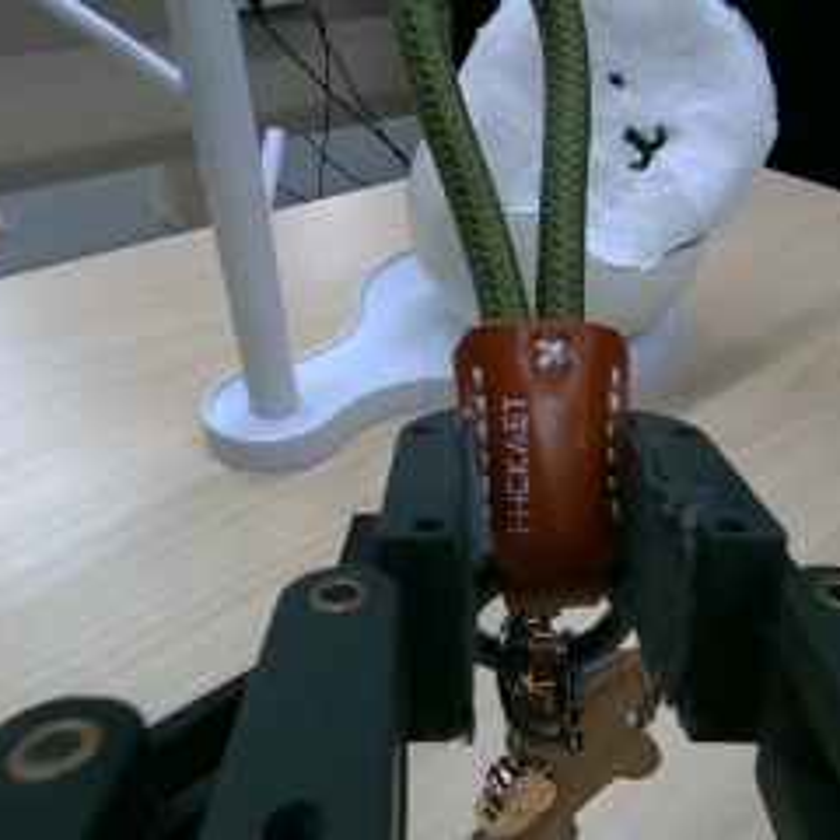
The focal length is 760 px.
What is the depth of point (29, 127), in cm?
137.9
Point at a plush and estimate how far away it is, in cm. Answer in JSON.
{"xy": [680, 71], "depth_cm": 31.3}
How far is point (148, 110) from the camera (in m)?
1.499
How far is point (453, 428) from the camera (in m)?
0.098
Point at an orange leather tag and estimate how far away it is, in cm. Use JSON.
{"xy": [540, 369], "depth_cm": 9.8}
